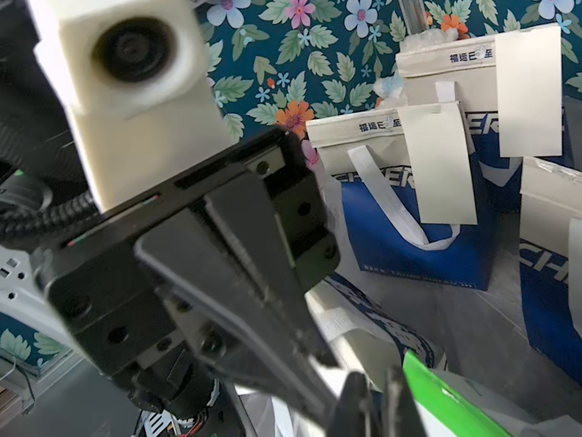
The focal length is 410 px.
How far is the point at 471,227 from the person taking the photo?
0.464m

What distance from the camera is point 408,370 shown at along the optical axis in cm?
27.1

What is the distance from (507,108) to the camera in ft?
1.437

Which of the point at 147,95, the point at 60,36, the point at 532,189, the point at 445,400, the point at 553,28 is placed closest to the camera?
the point at 60,36

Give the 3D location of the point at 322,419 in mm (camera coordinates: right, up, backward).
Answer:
(10, -48, -115)

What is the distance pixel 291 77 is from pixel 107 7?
0.804 m

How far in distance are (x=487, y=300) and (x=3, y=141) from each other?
0.529 metres

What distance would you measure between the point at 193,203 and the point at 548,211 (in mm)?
289

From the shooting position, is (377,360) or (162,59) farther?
(377,360)

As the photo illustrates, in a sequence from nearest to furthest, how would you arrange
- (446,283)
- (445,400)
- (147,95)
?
(147,95)
(445,400)
(446,283)

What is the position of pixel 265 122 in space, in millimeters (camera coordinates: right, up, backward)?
(-49, 199, -889)

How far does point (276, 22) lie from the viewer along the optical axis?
79.8cm

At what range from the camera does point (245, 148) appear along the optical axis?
0.178 metres

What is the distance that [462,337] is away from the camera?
1.705 feet

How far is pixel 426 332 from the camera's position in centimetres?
54.9

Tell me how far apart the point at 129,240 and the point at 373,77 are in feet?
2.956

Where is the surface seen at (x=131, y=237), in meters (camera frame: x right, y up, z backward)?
(-0.051, -0.004, -0.148)

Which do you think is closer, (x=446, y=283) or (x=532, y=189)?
(x=532, y=189)

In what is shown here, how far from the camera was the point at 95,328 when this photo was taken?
15.5 cm

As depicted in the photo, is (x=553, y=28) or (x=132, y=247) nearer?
(x=132, y=247)

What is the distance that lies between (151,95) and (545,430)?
1.167 feet

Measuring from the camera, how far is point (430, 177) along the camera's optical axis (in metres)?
0.448

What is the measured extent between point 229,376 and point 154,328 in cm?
3.3
